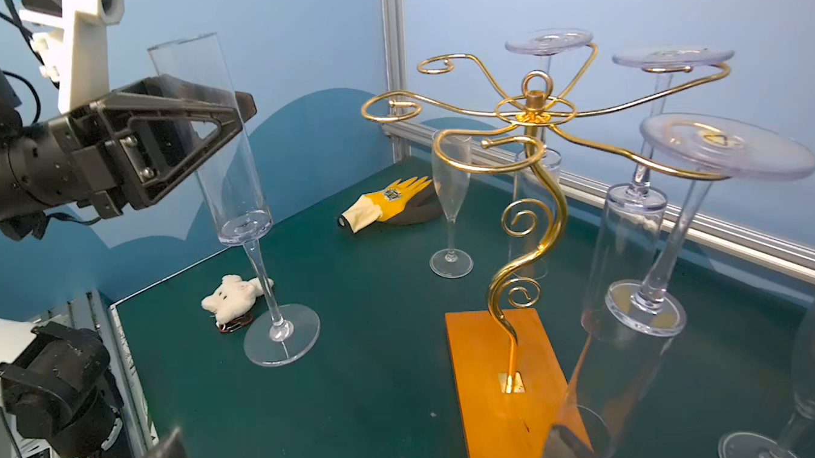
(1) How far should I advance the hand so its fingertips are level with the stem at pixel (649, 297)?
A: 3.4 inches B: 2.0 inches C: 1.2 inches D: 5.8 inches
Solution: D
(2) The stem at pixel (649, 297), left or right of the fingertips, and how much?
A: left by 7.5 inches B: right by 7.5 inches
Solution: B
